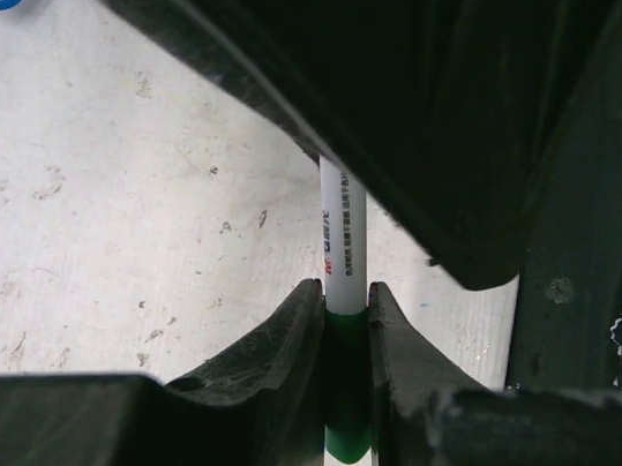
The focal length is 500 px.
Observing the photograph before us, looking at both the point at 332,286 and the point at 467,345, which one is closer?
the point at 332,286

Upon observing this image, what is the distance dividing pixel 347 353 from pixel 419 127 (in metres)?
0.066

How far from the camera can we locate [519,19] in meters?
0.067

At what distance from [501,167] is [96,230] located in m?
0.305

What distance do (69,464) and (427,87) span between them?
0.058m

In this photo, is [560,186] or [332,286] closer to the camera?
[332,286]

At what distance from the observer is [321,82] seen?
0.199 ft

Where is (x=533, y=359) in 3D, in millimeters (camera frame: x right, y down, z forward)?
(127, 72, 271)

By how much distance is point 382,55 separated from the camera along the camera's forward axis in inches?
2.49

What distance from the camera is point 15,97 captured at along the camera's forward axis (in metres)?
0.357

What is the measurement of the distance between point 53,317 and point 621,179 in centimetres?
35.7

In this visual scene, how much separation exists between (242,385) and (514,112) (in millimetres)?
58

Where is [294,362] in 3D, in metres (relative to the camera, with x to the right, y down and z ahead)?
(-0.002, 0.022, 0.087)

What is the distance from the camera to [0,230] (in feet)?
1.137

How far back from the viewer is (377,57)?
0.206ft

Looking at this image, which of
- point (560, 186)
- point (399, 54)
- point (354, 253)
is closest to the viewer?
point (399, 54)

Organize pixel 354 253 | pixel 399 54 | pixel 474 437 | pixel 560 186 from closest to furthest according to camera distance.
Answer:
pixel 474 437, pixel 399 54, pixel 354 253, pixel 560 186

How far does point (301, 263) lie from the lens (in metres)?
0.304

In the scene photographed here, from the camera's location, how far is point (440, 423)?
3.2 centimetres

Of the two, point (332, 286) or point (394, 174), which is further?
point (332, 286)

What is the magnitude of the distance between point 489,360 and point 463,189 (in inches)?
9.03

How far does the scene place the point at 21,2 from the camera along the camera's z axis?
36.6 cm

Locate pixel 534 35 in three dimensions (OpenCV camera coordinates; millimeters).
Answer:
(32, -29, 69)
